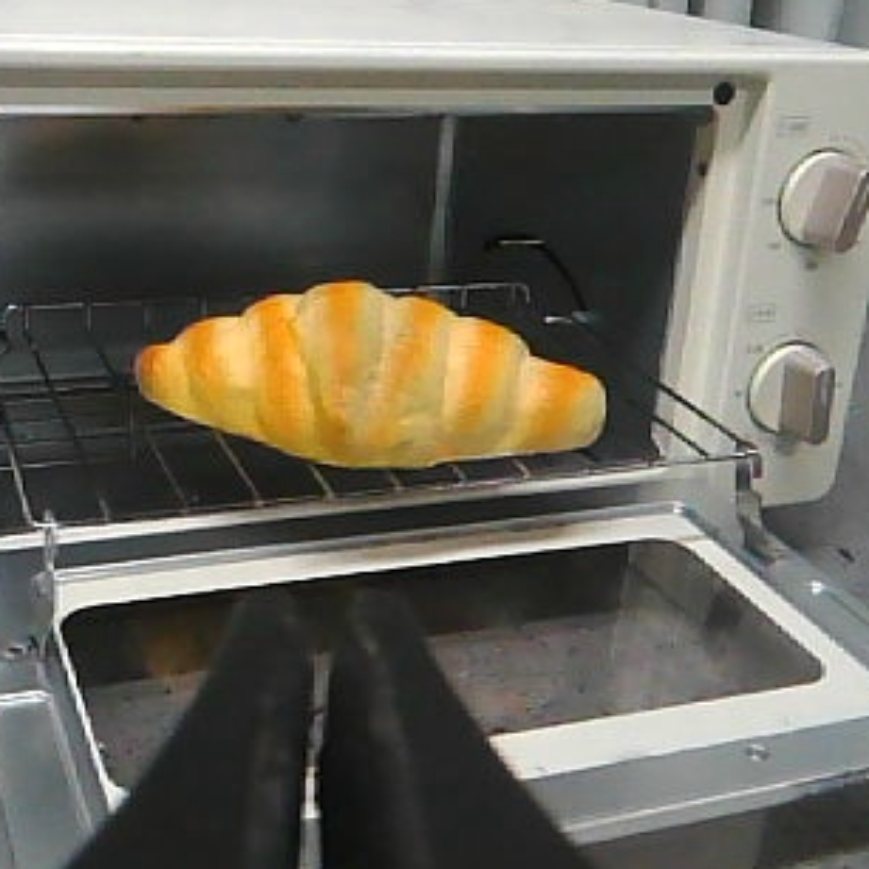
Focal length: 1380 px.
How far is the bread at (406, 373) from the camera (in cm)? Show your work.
Real size ≈ 15.2 cm
Edge pixels: (137, 373), (584, 373)
Size in the image = 584 - 137 = 447 px
Depth = focal length × real size / size in the image = 1380 × 15.2 / 447 = 46.9 cm
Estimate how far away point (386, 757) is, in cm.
8.3
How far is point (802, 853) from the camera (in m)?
0.391
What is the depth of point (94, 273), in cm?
67.2
